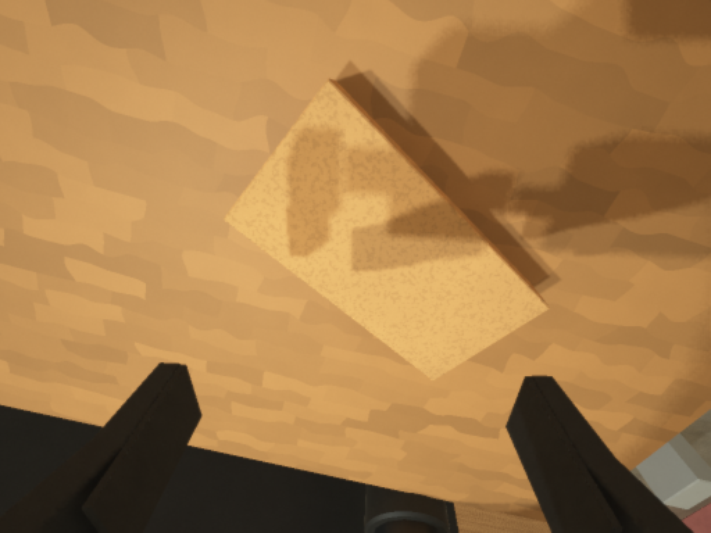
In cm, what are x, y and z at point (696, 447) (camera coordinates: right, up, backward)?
(139.4, -74.1, -128.6)

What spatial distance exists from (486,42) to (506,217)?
0.282 feet

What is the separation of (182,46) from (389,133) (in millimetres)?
107

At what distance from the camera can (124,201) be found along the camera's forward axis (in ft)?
0.62

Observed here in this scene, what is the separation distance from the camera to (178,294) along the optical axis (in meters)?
0.22

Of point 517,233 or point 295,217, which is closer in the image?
point 295,217

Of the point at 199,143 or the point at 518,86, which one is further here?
the point at 199,143

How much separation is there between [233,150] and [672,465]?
1.52 meters

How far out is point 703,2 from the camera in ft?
0.43

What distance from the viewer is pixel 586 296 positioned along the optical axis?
0.20 m

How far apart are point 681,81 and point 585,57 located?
4.6 cm

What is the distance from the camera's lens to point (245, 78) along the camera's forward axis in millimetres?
154

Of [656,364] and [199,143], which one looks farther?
[656,364]

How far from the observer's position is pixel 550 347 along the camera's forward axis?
0.22m

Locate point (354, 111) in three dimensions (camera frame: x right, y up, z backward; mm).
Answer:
(0, 65, -133)

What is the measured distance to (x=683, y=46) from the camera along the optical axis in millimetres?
137

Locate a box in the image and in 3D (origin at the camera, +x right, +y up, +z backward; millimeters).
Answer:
[381, 239], at (13, 14, -161)

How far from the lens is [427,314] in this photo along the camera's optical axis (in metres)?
0.18
